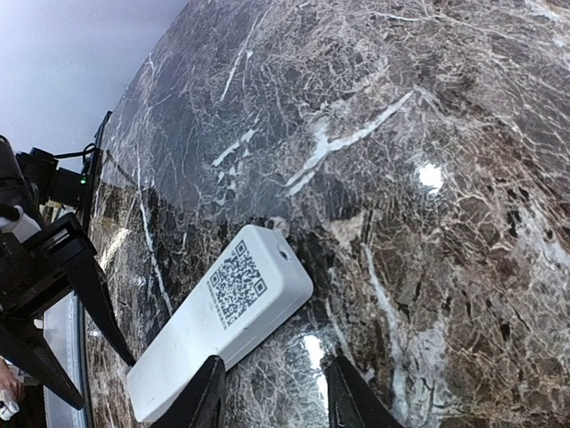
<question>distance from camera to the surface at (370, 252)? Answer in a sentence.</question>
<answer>The estimated depth of the surface at (370, 252) from the camera is 10.5 cm.</answer>
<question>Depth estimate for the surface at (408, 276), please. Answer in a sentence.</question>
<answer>The distance between the lens and the surface at (408, 276) is 9.3 cm.</answer>
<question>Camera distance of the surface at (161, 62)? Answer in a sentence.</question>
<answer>The camera sees the surface at (161, 62) at a depth of 38.0 cm.</answer>
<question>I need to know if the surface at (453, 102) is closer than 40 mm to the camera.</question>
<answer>no</answer>
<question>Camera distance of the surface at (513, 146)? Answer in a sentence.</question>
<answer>The camera sees the surface at (513, 146) at a depth of 7.7 cm.</answer>
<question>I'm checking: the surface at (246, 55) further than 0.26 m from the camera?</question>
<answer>no</answer>
